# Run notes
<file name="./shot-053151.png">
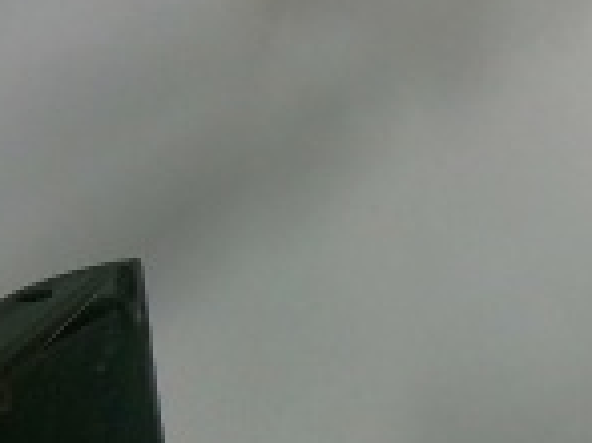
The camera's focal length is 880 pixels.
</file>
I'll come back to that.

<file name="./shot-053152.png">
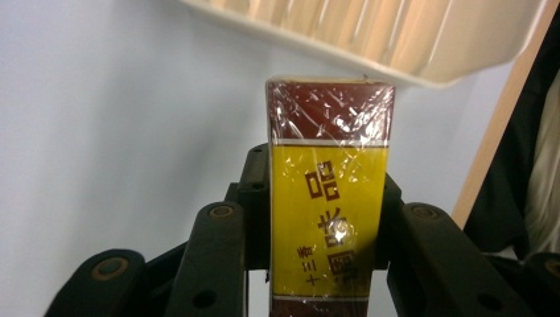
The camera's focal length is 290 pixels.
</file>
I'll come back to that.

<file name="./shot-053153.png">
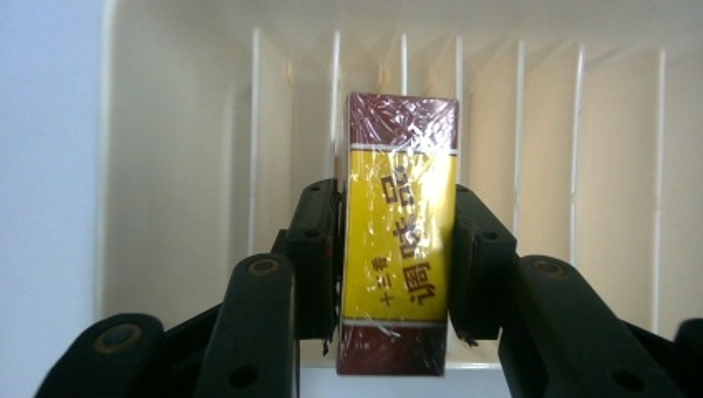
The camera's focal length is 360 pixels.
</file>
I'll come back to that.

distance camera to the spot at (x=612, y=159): 18.6 cm
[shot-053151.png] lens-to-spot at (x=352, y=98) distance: 22.4 cm
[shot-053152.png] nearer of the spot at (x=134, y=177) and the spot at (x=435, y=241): the spot at (x=435, y=241)
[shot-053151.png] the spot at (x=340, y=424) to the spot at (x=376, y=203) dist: 5.9 cm
